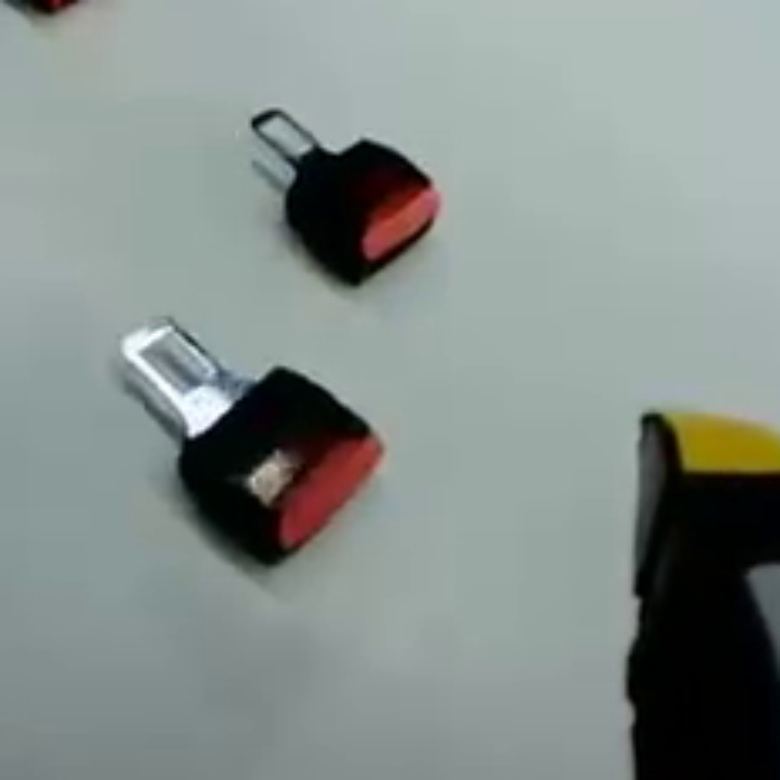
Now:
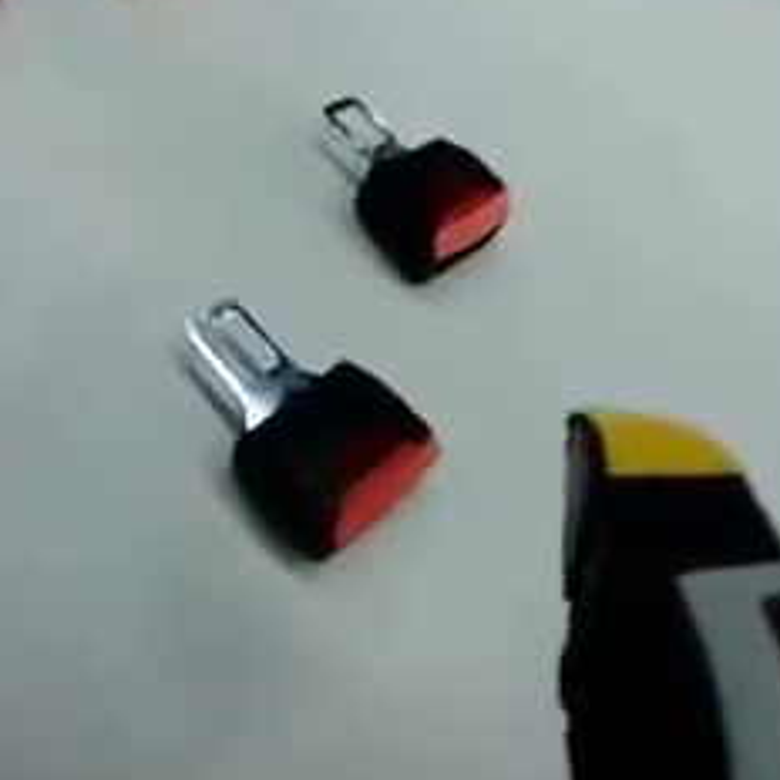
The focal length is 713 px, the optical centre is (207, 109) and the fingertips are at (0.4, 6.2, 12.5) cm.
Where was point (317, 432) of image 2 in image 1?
[259, 437]
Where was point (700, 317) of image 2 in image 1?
[648, 294]
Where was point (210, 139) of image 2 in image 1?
[139, 162]
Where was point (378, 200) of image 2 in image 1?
[306, 206]
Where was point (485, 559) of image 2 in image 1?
[443, 553]
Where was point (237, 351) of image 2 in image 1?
[174, 365]
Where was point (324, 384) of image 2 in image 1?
[261, 391]
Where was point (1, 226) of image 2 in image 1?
out of view
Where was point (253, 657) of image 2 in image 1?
[218, 662]
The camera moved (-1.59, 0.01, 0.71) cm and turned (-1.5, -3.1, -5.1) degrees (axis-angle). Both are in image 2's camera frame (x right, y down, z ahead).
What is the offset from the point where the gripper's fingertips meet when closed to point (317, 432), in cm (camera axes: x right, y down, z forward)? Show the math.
Same point in image 1: (259, 437)
Lens distortion: too large to triangulate
Depth by eye: about 19.0 cm
Right of the camera: about 3.2 cm
Down from the camera: about 9.3 cm
Offset = (right, down, depth) - fingertips = (3.2, 9.3, 19.0) - (0.4, 6.2, 12.5) = (2.8, 3.1, 6.5) cm
Between the fingers? no
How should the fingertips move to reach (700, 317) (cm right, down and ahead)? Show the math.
Same point in image 1: (648, 294)
Lens distortion: too large to triangulate
Depth by eye: about 25.8 cm
Right of the camera: about 22.5 cm
Down from the camera: about 9.5 cm
Offset = (right, down, depth) - fingertips = (22.5, 9.5, 25.8) - (0.4, 6.2, 12.5) = (22.1, 3.3, 13.3) cm
Between the fingers? no
